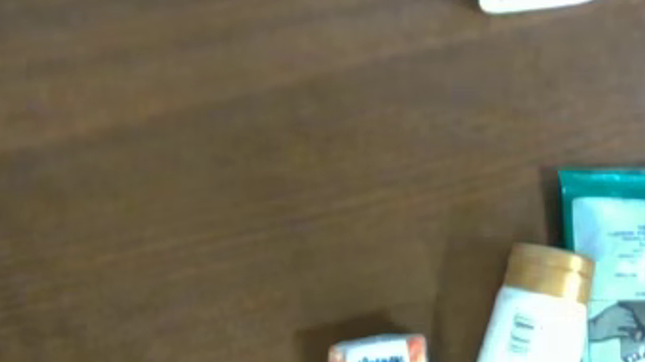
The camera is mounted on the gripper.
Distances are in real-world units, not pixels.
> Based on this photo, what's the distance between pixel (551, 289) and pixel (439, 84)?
Approx. 151 millimetres.
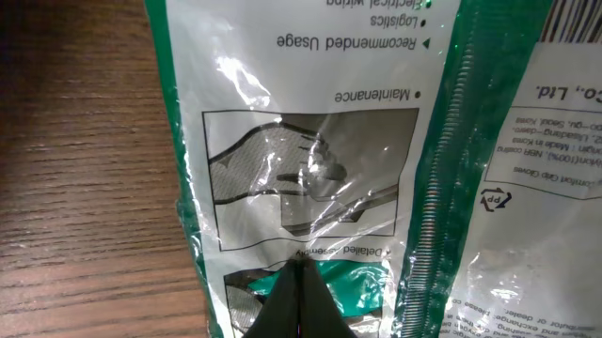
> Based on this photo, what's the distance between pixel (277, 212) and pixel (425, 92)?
Approx. 51 millimetres.
